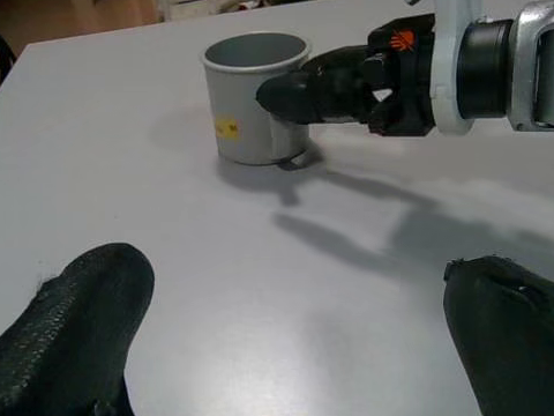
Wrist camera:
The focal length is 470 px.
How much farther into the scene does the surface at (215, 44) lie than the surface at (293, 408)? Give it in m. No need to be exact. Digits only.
0.16

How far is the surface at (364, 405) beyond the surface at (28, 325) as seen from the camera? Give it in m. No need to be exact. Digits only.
0.14

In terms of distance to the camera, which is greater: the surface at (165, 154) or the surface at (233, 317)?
surface at (165, 154)

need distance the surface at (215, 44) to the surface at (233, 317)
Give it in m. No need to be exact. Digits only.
0.22

